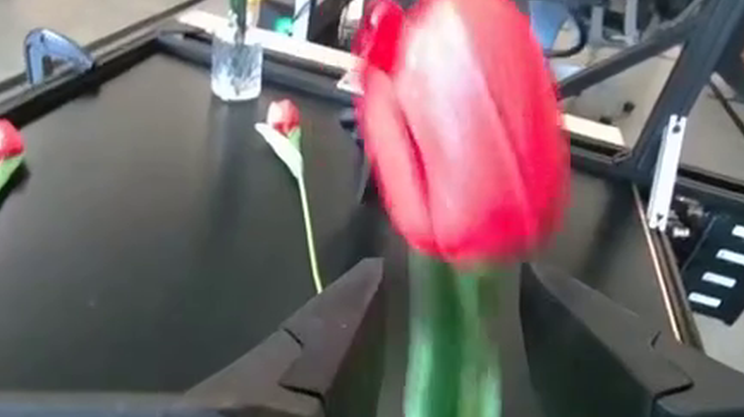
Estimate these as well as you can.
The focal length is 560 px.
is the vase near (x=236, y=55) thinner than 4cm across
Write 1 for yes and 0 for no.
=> 0
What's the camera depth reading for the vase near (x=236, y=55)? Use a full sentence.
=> From the lens, the vase near (x=236, y=55) is about 70.3cm away.
